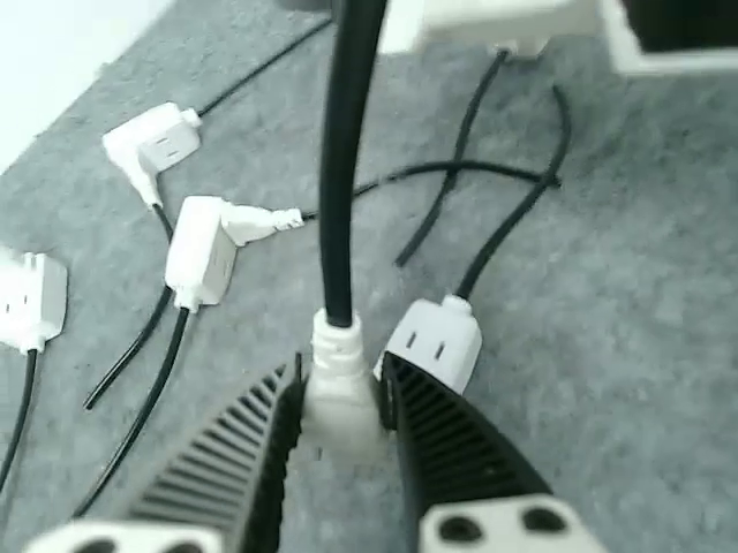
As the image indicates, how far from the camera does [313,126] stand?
253 mm

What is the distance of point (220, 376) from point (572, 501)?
13.8 cm

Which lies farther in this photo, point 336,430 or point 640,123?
point 640,123

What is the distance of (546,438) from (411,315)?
0.193ft

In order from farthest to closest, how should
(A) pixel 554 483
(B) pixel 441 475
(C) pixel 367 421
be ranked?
(A) pixel 554 483 → (C) pixel 367 421 → (B) pixel 441 475

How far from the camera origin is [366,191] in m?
0.228

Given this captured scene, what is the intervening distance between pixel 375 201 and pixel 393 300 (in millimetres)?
47

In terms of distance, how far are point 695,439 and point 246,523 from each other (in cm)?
14.0

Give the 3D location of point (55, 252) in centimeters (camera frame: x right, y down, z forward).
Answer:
(-16.5, -1.4, 27.8)

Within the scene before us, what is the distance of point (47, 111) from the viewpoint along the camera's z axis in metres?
0.348

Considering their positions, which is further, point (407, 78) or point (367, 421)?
point (407, 78)

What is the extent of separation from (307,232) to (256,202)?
0.033m

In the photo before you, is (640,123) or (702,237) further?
(640,123)

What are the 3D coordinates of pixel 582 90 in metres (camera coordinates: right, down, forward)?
(0.088, -0.077, 0.213)

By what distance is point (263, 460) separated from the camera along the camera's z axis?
0.091 meters

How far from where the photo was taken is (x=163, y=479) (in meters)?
0.085

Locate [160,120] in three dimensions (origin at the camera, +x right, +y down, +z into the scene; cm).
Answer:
(-10.7, -8.3, 27.1)

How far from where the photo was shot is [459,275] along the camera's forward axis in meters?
0.199

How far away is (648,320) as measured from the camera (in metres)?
0.172

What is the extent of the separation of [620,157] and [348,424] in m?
0.147

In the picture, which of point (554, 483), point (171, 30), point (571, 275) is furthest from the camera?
point (171, 30)

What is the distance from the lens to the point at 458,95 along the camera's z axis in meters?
0.232

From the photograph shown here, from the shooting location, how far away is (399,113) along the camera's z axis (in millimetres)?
239
